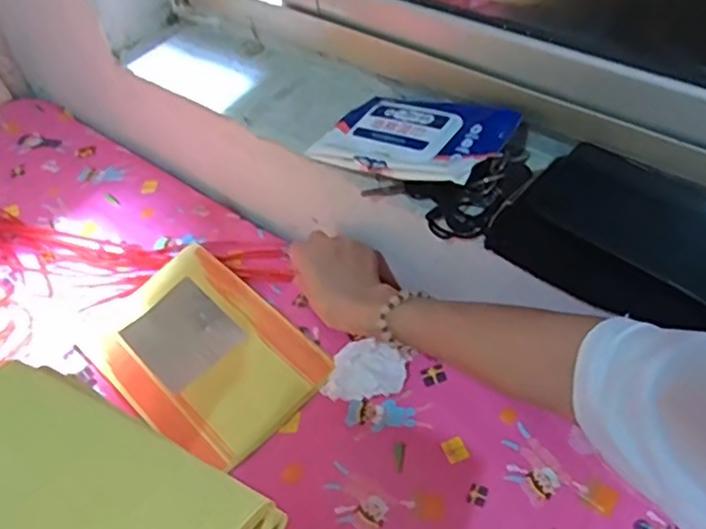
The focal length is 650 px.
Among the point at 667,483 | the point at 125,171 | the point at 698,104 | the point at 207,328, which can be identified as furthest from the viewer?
the point at 125,171

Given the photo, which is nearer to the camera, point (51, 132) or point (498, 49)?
point (498, 49)

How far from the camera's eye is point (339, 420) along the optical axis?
56.3 centimetres

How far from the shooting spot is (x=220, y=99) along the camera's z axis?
2.213 feet

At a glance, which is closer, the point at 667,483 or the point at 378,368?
the point at 667,483

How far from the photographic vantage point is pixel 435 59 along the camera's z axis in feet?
1.86

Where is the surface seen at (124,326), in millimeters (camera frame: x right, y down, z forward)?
(-231, 63, 662)

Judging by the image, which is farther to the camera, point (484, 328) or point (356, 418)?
point (356, 418)

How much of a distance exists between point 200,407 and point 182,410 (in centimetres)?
1.7

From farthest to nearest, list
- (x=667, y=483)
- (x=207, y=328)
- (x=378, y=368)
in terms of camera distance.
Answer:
(x=207, y=328), (x=378, y=368), (x=667, y=483)

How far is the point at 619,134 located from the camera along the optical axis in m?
0.48

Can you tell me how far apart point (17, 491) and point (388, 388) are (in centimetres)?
36.2

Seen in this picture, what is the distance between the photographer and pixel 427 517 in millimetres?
500

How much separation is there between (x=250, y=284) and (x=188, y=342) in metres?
0.09

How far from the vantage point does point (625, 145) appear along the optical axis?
0.48m

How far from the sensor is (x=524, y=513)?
0.49 m

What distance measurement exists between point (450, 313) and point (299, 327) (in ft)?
0.69

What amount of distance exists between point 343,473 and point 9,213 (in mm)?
540

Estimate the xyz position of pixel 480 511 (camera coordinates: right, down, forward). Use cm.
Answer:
(9.9, 19.3, 49.8)

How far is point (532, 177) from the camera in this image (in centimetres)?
51.4

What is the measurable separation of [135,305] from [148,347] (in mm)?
54

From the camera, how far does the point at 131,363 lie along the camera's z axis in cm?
63.6

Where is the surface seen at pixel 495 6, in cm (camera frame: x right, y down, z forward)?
(22.3, -40.4, 101.8)
